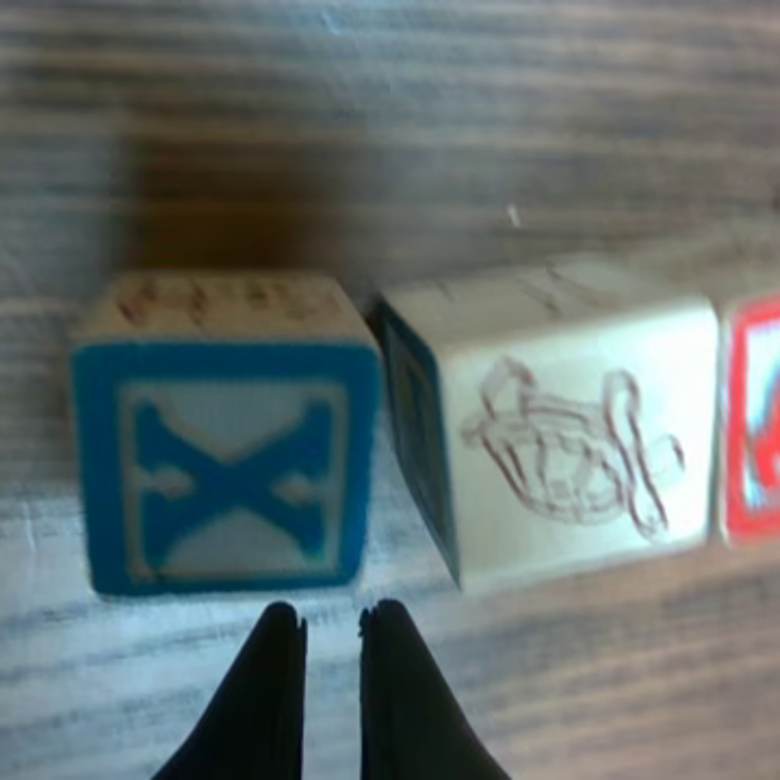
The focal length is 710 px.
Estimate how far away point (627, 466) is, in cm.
7.7
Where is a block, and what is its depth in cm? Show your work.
Location: (226, 375)
Edge pixels: (76, 433), (371, 433)
Apparent size = 371 - 76 = 295 px
Actual size ~ 2.8 cm
Depth = focal length * actual size / apparent size = 710 * 2.8 / 295 = 6.7 cm
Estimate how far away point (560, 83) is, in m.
0.090
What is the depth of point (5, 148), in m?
0.085
